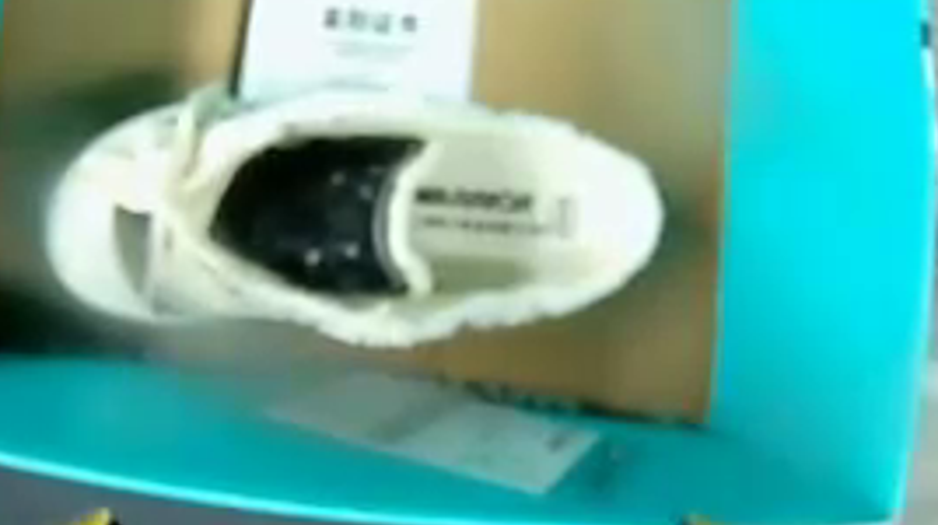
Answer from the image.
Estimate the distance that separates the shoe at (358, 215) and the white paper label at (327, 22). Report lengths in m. About 0.129 m
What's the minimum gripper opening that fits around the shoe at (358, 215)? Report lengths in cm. About 8.9 cm
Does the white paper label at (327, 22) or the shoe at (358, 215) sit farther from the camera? The white paper label
